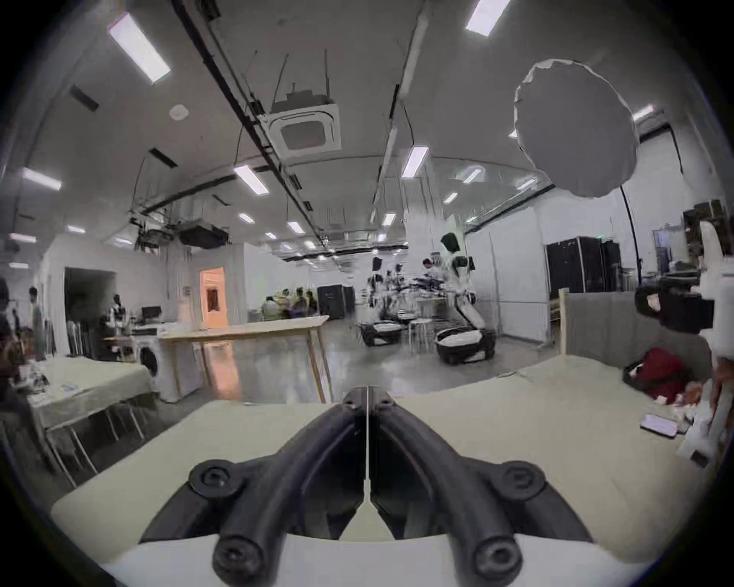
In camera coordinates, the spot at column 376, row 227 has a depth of 28.6 ft.
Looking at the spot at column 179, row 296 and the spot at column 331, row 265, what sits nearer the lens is the spot at column 179, row 296.
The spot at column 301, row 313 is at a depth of 21.0 ft.
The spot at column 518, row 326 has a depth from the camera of 8.6 ft.
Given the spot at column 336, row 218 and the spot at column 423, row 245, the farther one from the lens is the spot at column 336, row 218.
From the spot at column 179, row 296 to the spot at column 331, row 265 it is 19.1 ft.
